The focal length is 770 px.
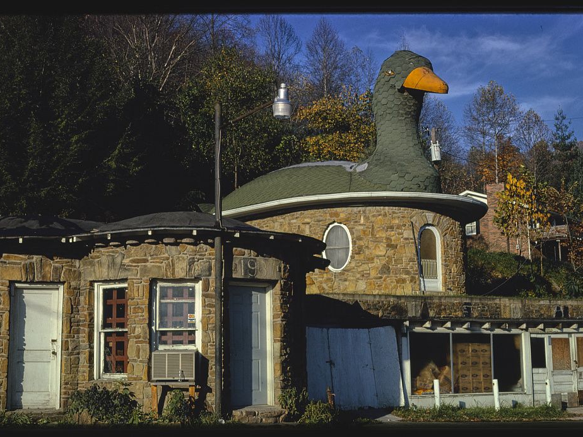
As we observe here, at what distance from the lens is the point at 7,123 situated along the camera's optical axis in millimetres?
25766

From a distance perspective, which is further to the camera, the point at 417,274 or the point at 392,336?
the point at 417,274

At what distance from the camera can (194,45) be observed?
142 feet

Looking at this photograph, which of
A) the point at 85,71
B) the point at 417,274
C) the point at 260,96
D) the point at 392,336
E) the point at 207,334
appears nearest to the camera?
the point at 207,334

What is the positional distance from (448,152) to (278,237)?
168 feet

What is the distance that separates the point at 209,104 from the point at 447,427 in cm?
2259

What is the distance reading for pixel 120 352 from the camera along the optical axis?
46.9ft

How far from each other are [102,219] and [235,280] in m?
15.9

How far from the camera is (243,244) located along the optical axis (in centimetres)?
1440

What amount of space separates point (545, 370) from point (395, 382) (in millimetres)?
4858

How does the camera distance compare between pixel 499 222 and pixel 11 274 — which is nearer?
pixel 11 274

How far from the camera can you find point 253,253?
14554 mm

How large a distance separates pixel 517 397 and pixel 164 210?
643 inches

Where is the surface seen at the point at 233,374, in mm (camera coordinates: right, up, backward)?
(-1074, -2910, -14287)

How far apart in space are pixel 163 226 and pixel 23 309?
10.6 ft

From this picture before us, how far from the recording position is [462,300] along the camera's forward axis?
22196mm

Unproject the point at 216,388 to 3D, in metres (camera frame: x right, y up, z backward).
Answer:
(-1.32, -2.99, -13.47)

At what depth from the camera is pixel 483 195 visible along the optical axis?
45.6 metres

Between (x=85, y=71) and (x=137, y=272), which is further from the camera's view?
(x=85, y=71)

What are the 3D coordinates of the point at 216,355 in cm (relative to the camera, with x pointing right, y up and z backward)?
(-133, -242, -1354)

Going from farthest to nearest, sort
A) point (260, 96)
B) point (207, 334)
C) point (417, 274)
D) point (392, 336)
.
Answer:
point (260, 96) > point (417, 274) > point (392, 336) > point (207, 334)

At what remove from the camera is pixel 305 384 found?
1560 centimetres

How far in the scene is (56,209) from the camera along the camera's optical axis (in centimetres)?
2571
